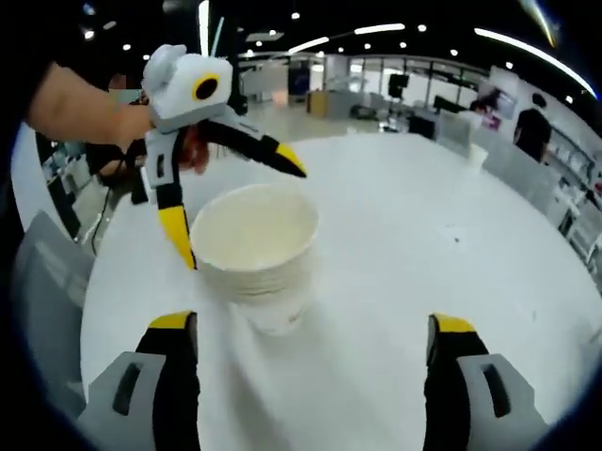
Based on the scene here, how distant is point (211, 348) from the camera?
157mm

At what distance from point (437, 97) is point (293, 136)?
12.267ft

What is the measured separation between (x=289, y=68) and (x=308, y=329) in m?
6.332

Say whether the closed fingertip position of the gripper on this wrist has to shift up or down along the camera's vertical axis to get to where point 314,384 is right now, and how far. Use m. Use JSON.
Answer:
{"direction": "down", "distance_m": 0.083}

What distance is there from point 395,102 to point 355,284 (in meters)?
5.655

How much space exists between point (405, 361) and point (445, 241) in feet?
0.689

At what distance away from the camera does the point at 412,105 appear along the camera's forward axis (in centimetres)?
421.9

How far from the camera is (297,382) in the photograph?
0.456 feet

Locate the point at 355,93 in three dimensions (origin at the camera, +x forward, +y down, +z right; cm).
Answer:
(424.5, -353.4, 117.0)

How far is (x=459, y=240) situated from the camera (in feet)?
0.910

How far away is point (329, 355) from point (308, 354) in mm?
19

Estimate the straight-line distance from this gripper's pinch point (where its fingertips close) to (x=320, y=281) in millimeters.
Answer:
99

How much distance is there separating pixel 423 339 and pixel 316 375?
11.8cm

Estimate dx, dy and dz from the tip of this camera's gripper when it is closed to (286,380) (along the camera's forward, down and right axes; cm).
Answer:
(1.3, 8.1, -3.3)

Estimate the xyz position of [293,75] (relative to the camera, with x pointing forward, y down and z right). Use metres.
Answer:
(4.458, -4.382, -0.489)

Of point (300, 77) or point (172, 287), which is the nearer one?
point (172, 287)

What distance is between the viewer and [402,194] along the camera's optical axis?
1.244 ft

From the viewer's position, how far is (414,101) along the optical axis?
4.099 meters

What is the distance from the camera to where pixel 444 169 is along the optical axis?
51.9 centimetres

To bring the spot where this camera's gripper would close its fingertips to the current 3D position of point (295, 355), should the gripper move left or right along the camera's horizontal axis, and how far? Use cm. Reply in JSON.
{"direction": "left", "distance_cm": 2.5}

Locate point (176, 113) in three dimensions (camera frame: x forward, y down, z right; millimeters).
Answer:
(118, -97, -112)

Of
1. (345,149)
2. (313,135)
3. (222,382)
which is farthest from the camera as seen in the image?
(313,135)

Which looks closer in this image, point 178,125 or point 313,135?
point 178,125

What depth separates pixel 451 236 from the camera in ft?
0.934

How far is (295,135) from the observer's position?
3420 millimetres

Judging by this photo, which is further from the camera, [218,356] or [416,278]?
[416,278]

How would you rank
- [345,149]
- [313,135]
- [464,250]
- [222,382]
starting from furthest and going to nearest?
[313,135] > [345,149] > [464,250] > [222,382]
